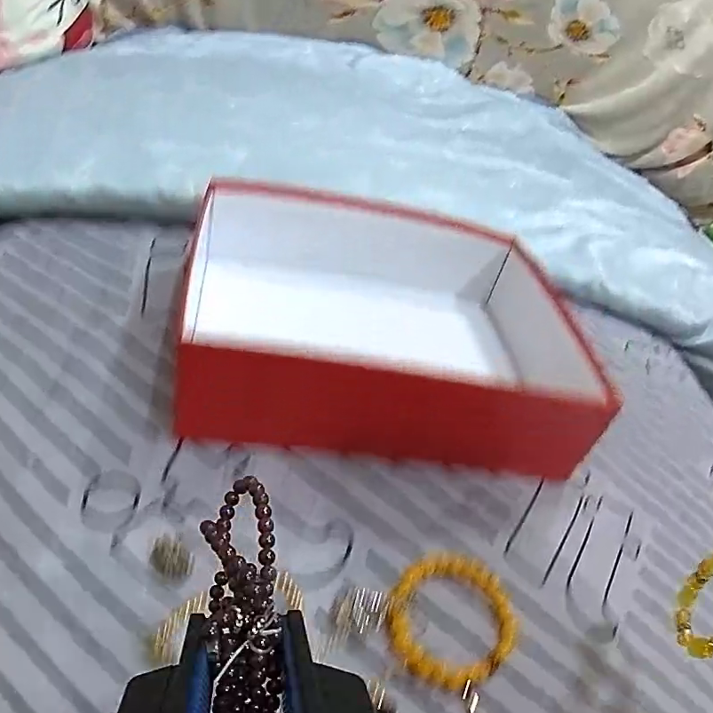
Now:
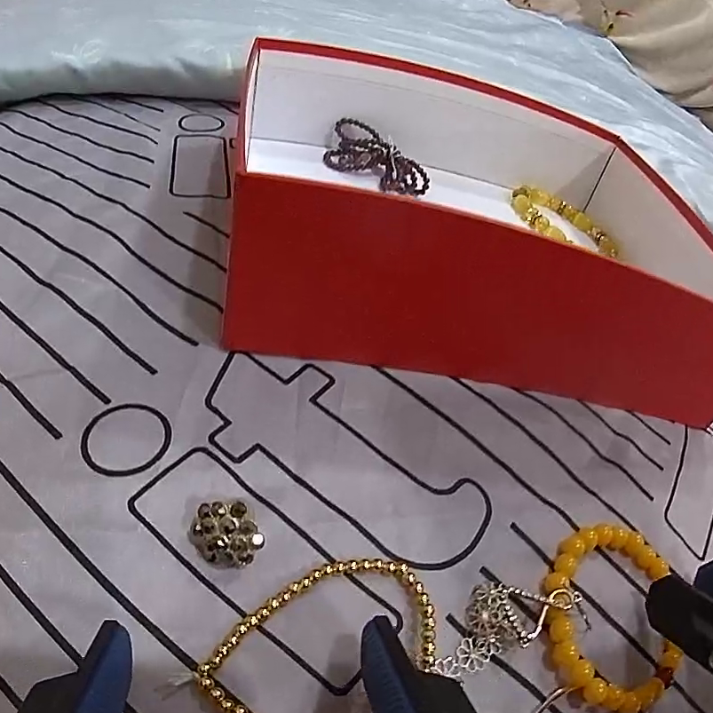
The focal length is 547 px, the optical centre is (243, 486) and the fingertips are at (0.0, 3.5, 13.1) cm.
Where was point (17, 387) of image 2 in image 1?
[39, 458]
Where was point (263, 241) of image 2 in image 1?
[201, 378]
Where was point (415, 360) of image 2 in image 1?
[315, 442]
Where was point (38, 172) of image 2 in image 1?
[44, 286]
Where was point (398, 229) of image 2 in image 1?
[298, 369]
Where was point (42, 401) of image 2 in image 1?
[56, 468]
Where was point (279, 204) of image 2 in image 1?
[211, 358]
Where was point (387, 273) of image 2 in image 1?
[286, 392]
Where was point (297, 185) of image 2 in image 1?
[223, 348]
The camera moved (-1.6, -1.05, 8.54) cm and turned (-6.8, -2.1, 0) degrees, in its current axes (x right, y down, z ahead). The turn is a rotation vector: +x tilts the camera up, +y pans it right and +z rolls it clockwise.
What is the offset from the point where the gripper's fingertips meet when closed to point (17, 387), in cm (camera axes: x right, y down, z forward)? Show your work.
In image 1: (39, 458)
Lens distortion: noticeable, but triangulation still works here
With the camera's turn undone = (39, 458) rotated by (6.8, 2.1, 0) degrees = (59, 393)
Disparity in x = 59 - 17 = 42 px
Pixels from centre = 59 - 243 = -184 px
Depth = (focal length * move right - pixels from centre * move ahead) / disparity = (547 * (-1.6) - (-184) * 8.54) / 42 = (-875.2 - (-1571.36)) / 42 = 696.16 / 42 = 16.6 cm
Right of the camera ≈ -7.3 cm
Down from the camera ≈ -3.2 cm
From the fingertips = (right, down, depth) - fingertips = (-7.3, -3.2, 16.6) - (0.0, 3.5, 13.1) = (-7.3, -6.7, 3.5) cm
Is that point where the fingertips would close? no
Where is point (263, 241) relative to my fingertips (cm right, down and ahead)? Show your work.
In image 1: (201, 378)
Lens distortion: too large to triangulate
Estimated depth ≈ 13.8 cm
Right of the camera ≈ 0.5 cm
Down from the camera ≈ -6.7 cm
From the fingertips = (right, down, depth) - fingertips = (0.5, -6.7, 13.8) - (0.0, 3.5, 13.1) = (0.5, -10.2, 0.7) cm
Is that point where the fingertips would close? no
